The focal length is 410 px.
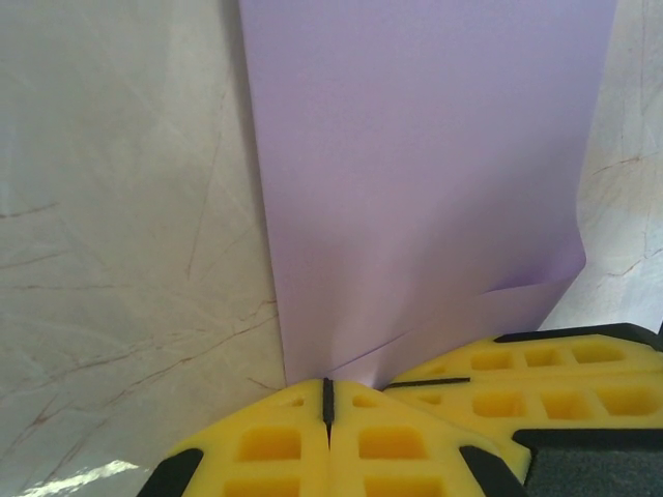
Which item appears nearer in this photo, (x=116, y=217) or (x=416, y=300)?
(x=116, y=217)

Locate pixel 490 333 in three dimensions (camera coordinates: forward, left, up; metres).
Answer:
(0.122, -0.049, -0.025)

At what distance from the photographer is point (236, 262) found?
70 mm

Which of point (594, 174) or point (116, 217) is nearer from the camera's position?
point (116, 217)

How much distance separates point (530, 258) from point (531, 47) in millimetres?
59

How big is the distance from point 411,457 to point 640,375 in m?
0.055

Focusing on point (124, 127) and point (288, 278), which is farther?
point (288, 278)

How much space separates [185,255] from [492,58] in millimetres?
73

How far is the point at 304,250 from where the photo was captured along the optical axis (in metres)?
0.077

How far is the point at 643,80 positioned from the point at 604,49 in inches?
1.05

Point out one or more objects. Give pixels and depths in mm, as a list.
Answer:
- paper plane (414, 155): 82 mm

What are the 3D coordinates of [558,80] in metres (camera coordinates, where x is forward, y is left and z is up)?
(0.097, -0.056, 0.041)

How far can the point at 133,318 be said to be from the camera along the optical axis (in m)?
0.064

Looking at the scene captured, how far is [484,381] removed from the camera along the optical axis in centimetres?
9.6

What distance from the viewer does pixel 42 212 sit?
53 millimetres

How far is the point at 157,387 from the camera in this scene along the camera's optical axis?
7.1 cm

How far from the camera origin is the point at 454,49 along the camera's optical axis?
0.078m

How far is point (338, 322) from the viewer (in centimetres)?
8.8
